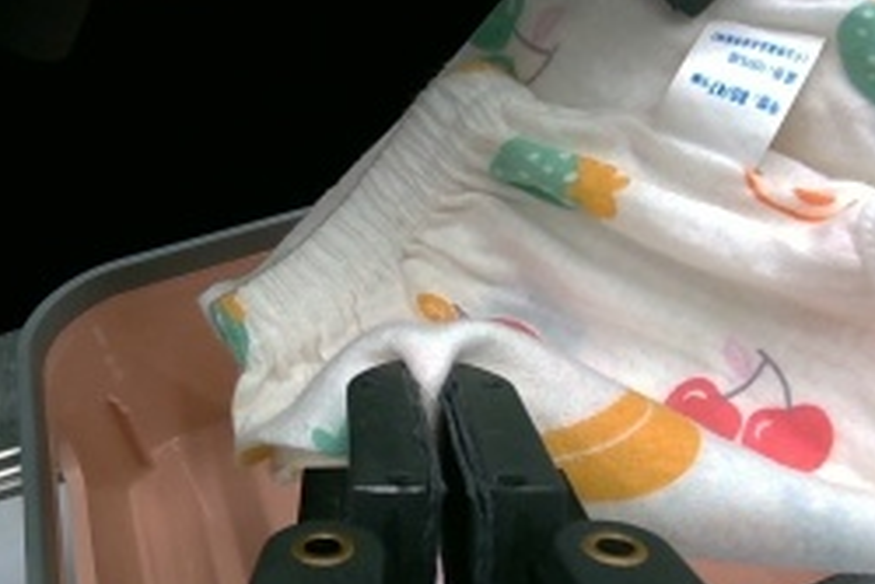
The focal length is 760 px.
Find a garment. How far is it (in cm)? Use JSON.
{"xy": [733, 176], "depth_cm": 13.6}
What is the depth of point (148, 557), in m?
0.285
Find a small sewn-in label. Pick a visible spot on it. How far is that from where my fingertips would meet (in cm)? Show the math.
Where the fingertips would meet: pixel (419, 421), depth ≈ 11.2 cm
Small sewn-in label: pixel (743, 71), depth ≈ 14.6 cm
Forward = object depth - fingertip depth = 14.6 - 11.2 = 3.4 cm
Right of the fingertips ≈ 6.6 cm
Down from the fingertips ≈ -6.6 cm
Total distance = sqrt(forward^2 + right^2 + down^2) = sqrt(3.4^2 + 6.6^2 + (-6.6)^2) = 9.9 cm
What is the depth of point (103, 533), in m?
0.266
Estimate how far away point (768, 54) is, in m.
0.146
